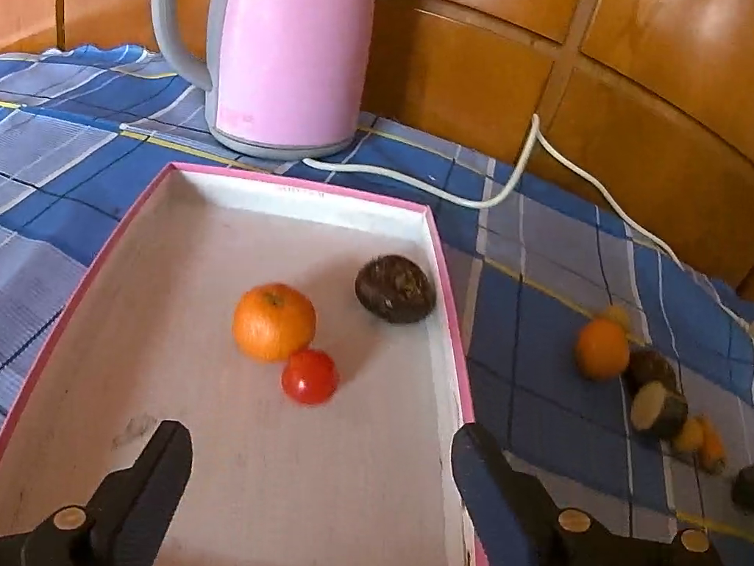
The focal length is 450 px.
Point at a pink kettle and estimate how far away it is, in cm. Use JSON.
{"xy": [288, 34], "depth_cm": 30.9}
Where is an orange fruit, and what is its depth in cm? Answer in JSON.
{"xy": [272, 316], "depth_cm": 20.4}
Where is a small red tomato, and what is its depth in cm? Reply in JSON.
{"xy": [309, 372], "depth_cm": 19.9}
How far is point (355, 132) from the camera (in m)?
0.412
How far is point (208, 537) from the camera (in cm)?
15.9
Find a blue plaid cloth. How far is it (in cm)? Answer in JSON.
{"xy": [23, 199], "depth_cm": 29.8}
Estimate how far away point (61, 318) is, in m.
0.185
